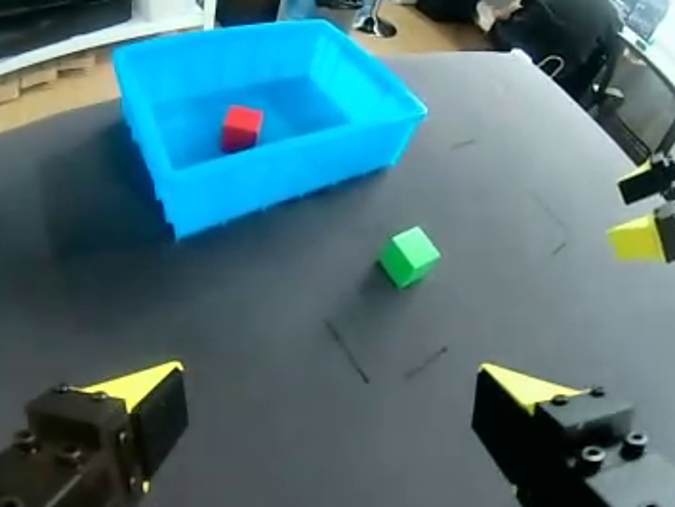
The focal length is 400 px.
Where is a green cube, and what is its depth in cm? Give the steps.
Position in the image: (410, 256)
Edges: (387, 278), (428, 236)
Size in the image = sqrt((428 - 387)**2 + (278 - 236)**2) = 59 px
Actual size ~ 4.5 cm
Depth = focal length * actual size / size in the image = 400 * 4.5 / 59 = 30.5 cm
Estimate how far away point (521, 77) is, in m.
0.635
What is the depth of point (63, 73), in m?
1.364
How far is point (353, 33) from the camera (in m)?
2.113
